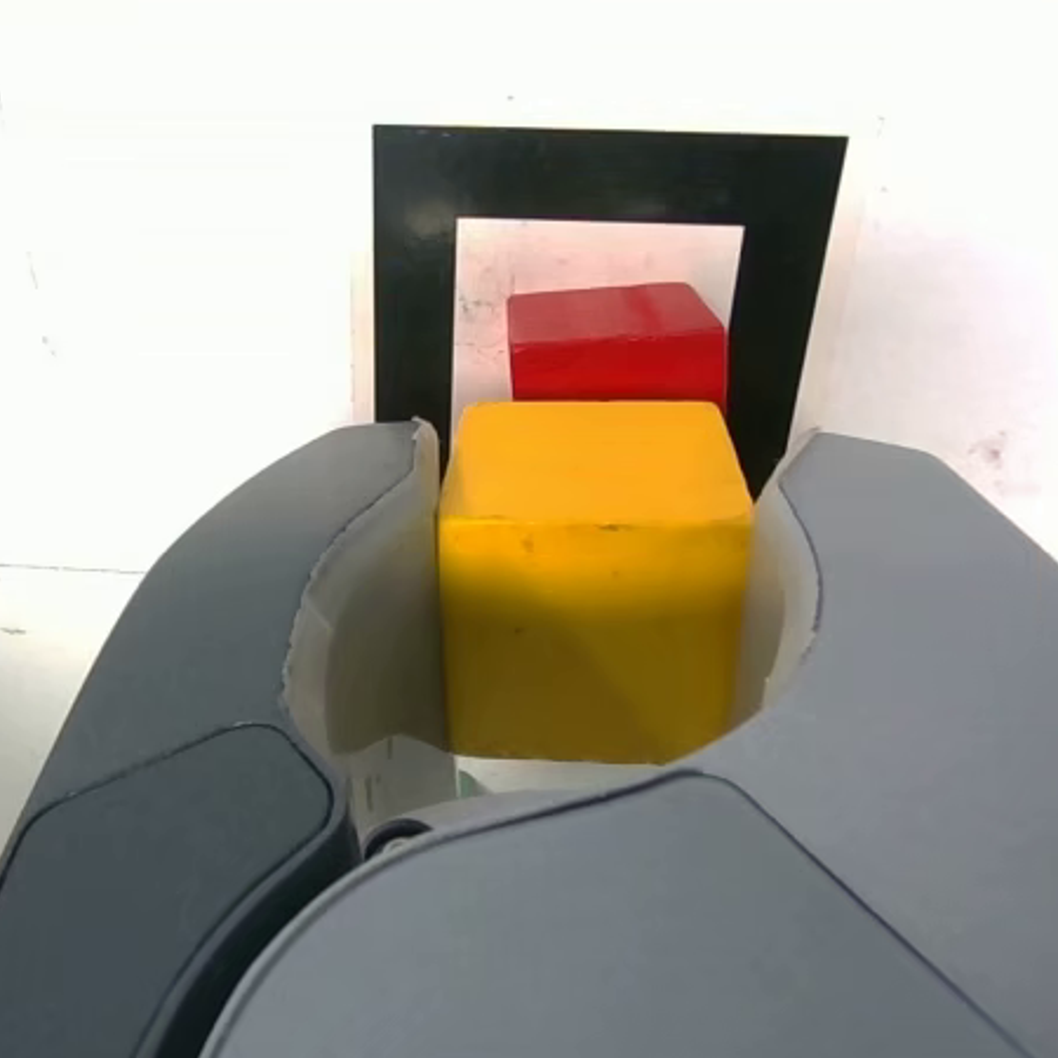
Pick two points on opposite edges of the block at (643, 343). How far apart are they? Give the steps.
Physical size ~ 4.0 cm
Opposite edges: (509, 335), (727, 348)
Apparent size = sqrt((727 - 509)**2 + (348 - 335)**2) = 218 px
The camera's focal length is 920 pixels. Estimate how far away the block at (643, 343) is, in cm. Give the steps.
Depth = focal length * physical size / apparent size = 920 * 4.0 / 218 = 16.9 cm
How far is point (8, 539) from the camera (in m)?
0.240
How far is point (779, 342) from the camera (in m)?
0.205
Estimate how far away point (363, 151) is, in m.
0.193
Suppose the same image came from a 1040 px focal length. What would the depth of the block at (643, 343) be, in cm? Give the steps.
Depth = focal length * physical size / apparent size = 1040 * 4.0 / 218 = 19.1 cm
